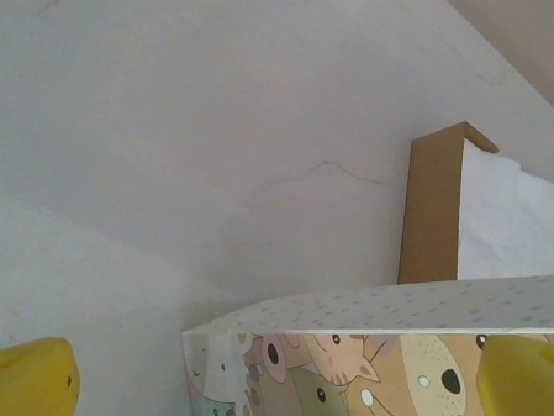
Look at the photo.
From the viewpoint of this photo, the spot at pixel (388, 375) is 0.17 meters away.
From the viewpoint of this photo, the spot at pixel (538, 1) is 0.56 meters away.
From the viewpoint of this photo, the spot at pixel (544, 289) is 0.16 meters away.
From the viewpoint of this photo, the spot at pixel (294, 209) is 0.36 meters away.
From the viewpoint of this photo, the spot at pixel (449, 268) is 0.37 meters away.
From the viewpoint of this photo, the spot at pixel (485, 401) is 0.10 meters away.
